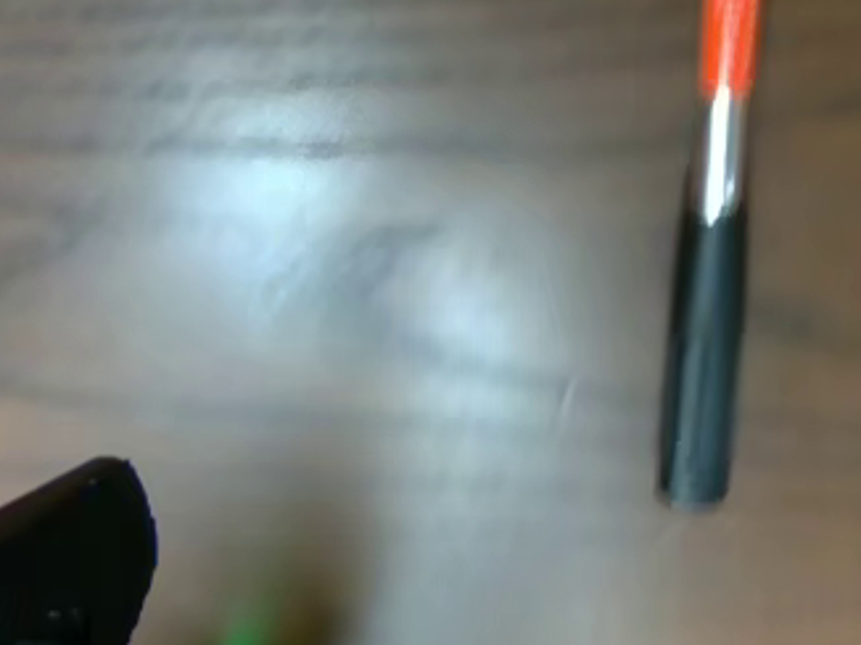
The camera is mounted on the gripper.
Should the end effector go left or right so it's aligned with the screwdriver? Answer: right
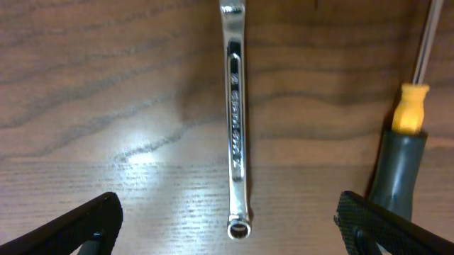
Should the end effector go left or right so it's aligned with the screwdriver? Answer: right
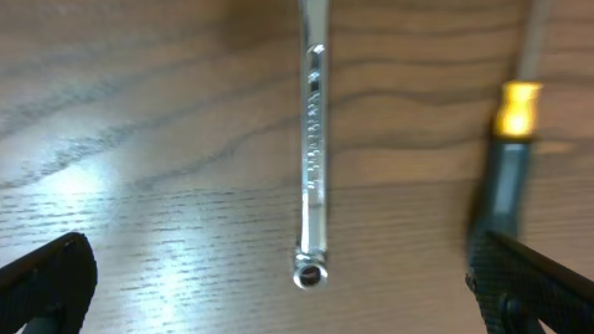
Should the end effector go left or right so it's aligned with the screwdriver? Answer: right
